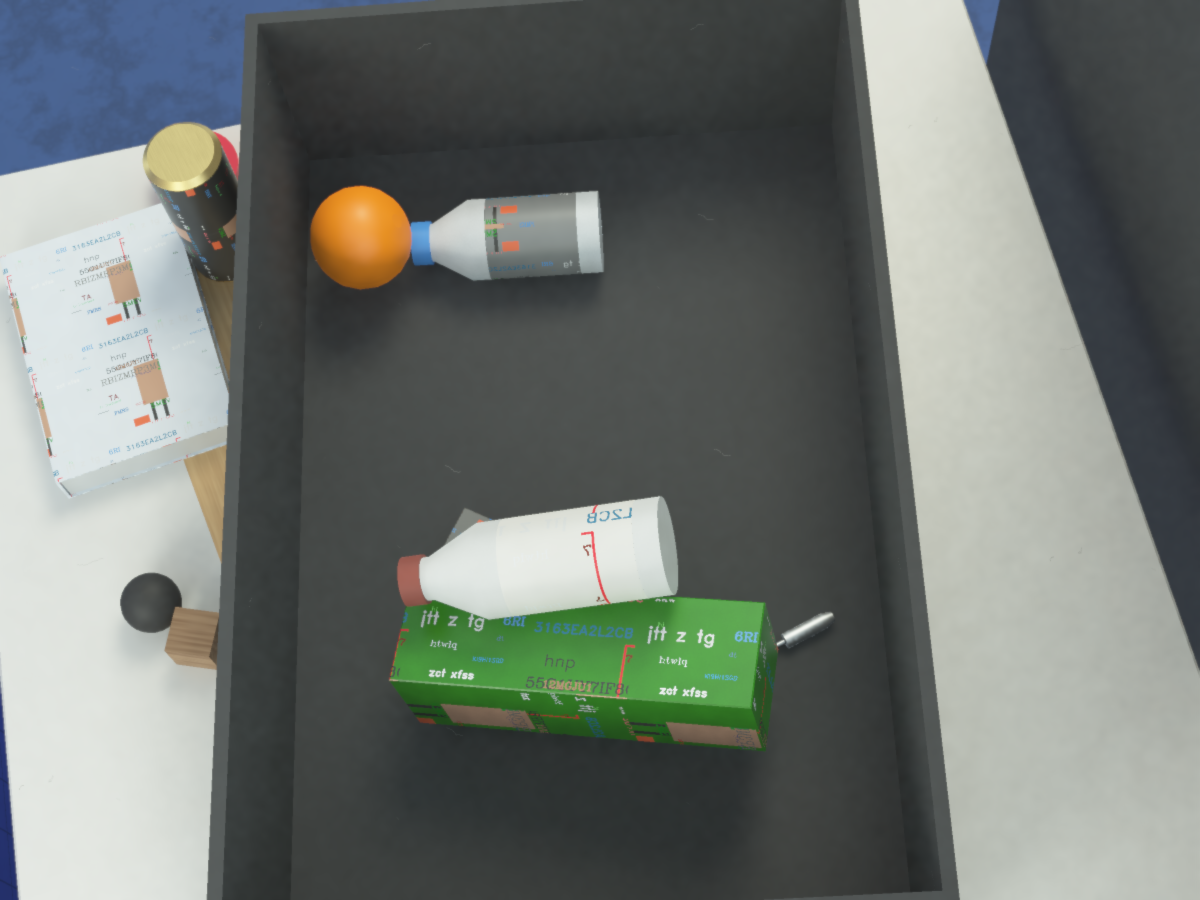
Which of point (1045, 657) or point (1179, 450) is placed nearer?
point (1045, 657)

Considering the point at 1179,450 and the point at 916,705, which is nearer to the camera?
the point at 916,705

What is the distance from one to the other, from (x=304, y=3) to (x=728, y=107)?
1.373 metres

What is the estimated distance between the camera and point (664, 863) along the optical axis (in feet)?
3.871

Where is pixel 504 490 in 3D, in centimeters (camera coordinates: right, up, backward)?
(-6.5, -2.7, -128.7)

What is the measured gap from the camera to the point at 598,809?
3.924 ft

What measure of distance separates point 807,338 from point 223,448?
0.411 m

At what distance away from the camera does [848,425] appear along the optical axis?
1289mm

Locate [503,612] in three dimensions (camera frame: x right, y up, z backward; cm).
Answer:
(-5.7, -9.5, -111.7)

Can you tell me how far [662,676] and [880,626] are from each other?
0.624ft

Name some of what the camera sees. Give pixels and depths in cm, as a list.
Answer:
- bottle [515, 237]: 130.4 cm
- ball [150, 602]: 123.4 cm

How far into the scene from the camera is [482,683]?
1.130 metres

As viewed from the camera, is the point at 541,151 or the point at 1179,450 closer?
the point at 1179,450

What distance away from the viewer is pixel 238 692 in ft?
3.563

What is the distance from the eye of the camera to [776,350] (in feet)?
4.313

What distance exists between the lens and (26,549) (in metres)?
1.296

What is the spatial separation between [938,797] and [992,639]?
229 millimetres

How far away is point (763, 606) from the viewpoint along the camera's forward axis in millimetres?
1119
